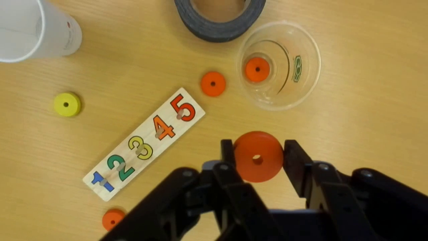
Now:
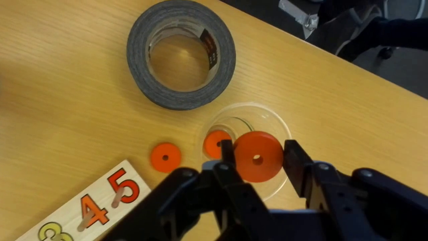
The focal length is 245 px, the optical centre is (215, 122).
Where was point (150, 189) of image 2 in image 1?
[203, 111]
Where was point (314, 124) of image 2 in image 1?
[350, 43]
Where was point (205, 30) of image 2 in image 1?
out of view
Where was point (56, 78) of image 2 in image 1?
[120, 25]
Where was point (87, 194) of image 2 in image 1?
[157, 115]
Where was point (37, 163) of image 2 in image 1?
[118, 94]
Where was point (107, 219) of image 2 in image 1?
[174, 134]
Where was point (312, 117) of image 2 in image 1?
[348, 37]
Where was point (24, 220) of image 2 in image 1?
[117, 136]
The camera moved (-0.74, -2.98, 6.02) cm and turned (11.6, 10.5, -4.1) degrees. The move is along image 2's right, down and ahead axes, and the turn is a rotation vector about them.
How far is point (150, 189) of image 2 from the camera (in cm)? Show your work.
Match in image 1: (203, 111)
Lens distortion: small
Without the rotation = (203, 111) rotated by (-11.6, -10.5, 4.1) degrees = (156, 159)
Parallax in y = 159 - 189 = -30 px
Pixels from centre = 159 - 122 = 37 px
Depth = (focal length * move down - pixels from centre * move ahead) / parallax = (245 * (-2.98) - 37 * 6.02) / (-30) = (-730.1 - 222.74) / (-30) = -952.84 / (-30) = 31.8 cm
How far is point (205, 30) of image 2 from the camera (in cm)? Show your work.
Match in image 1: out of view, so can't triangulate
Depth by eye: about 28.0 cm
